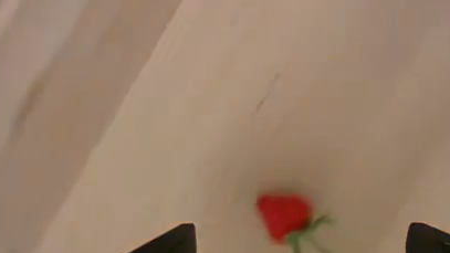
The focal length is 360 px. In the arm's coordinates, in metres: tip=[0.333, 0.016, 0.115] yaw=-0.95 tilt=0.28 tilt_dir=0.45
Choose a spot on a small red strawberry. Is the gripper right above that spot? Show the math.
Small red strawberry: pixel (284, 217)
Going straight down, the gripper lands at: (267, 192)
Error right in the picture ≈ 0.011 m
Error up in the picture ≈ -0.015 m
Picture right, in the arm's axes = (cos(yaw), sin(yaw)) = (cos(-0.95), sin(-0.95)) = (0.582, -0.813)
Picture up, in the arm's axes = (-sin(yaw), cos(yaw)) = (0.813, 0.582)
Move = error right · picture right + error up · picture up = 0.011 · (0.582, -0.813) + (-0.015) · (0.813, 0.582) = (-0.006, -0.018) m
Goal = tip + move = (0.333, 0.016) + (-0.006, -0.018) = (0.327, -0.002) m
Distance to move = √((-0.006)² + (-0.018)²) = 0.019 m
Lined up (within 0.02 m)? 0.019 < 0.02, so yes
